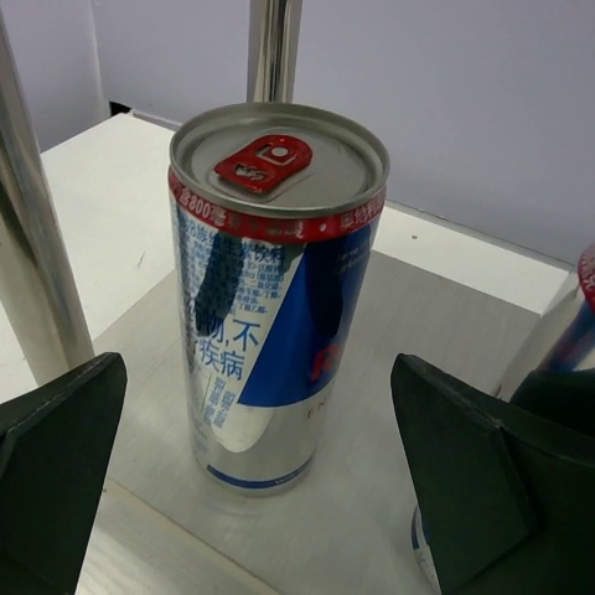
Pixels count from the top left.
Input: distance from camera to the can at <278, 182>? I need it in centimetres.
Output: 10.0
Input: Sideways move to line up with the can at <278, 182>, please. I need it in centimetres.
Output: right by 0.5
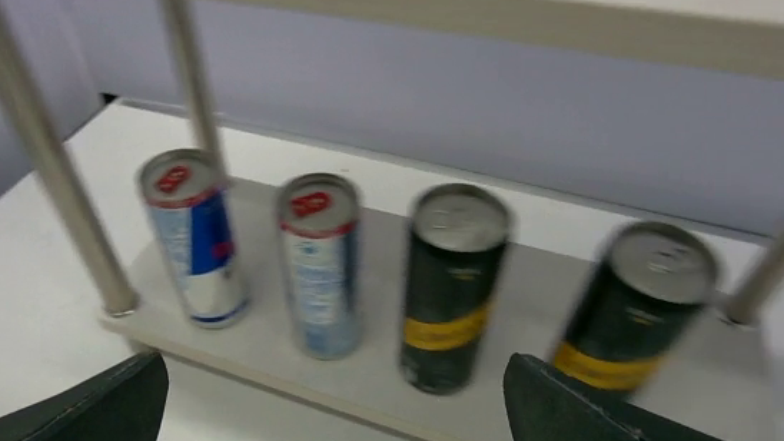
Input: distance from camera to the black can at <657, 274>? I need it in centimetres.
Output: 26.7
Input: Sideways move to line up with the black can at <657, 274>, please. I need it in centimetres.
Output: right by 15.4
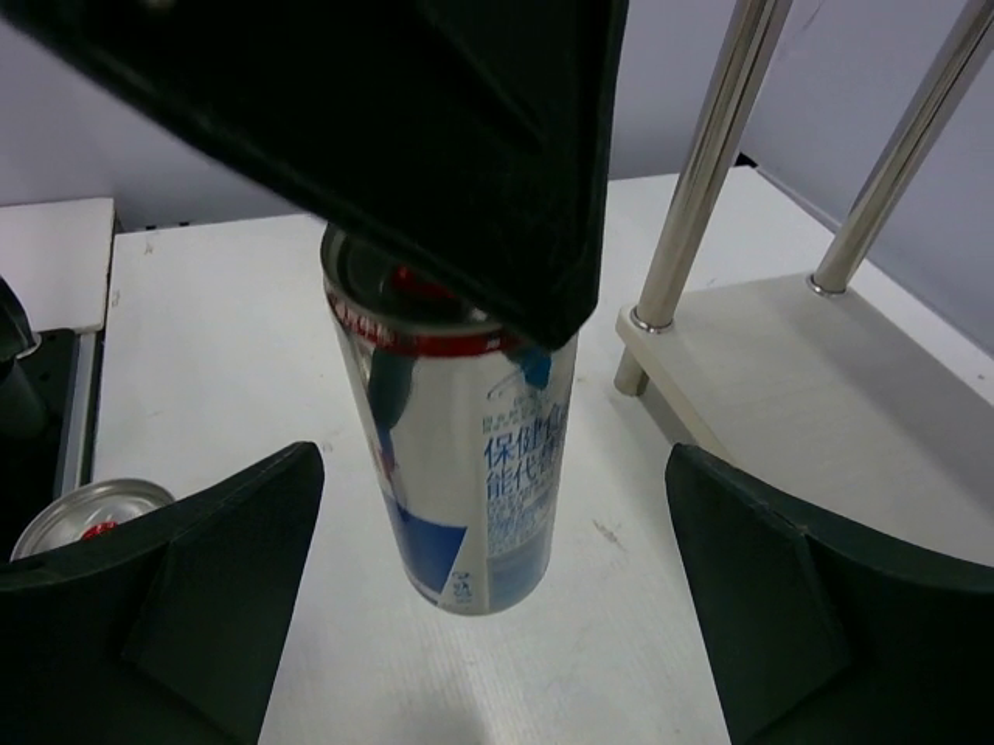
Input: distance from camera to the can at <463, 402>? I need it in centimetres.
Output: 11.5
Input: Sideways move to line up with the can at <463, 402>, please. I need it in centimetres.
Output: left by 0.5
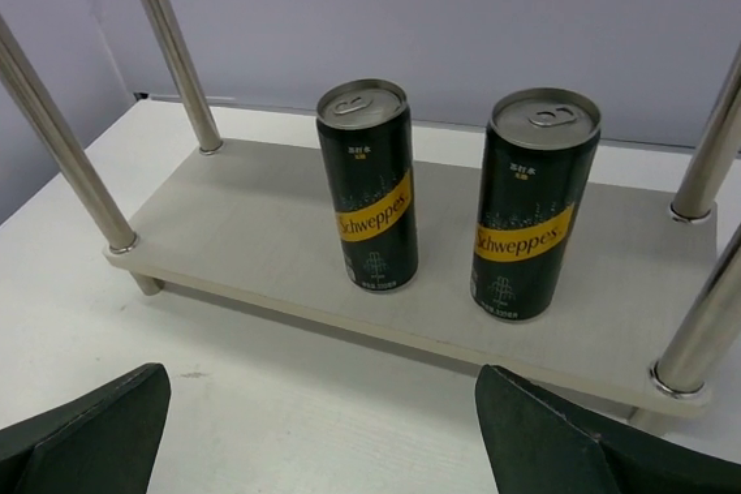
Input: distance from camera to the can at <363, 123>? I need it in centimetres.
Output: 28.8
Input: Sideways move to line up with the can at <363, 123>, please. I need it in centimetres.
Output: right by 2.4
